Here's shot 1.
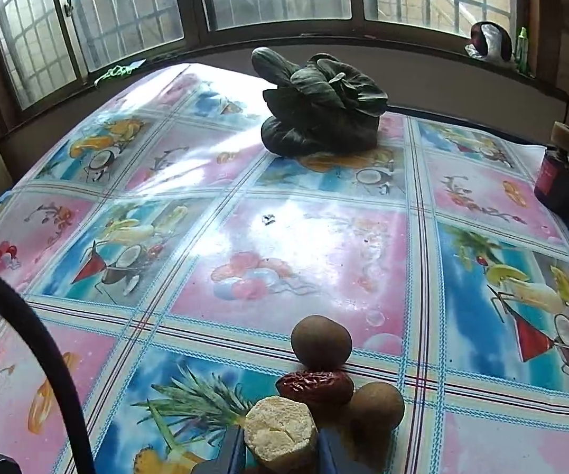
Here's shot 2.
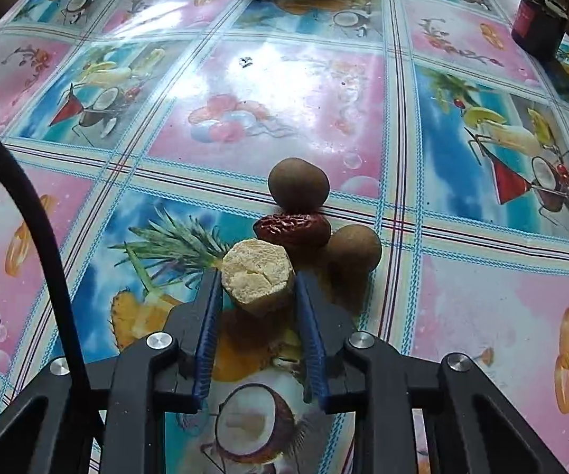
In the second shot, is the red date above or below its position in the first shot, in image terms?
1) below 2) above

2

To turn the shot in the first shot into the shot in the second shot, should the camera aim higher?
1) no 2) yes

1

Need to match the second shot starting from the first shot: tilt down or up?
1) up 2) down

2

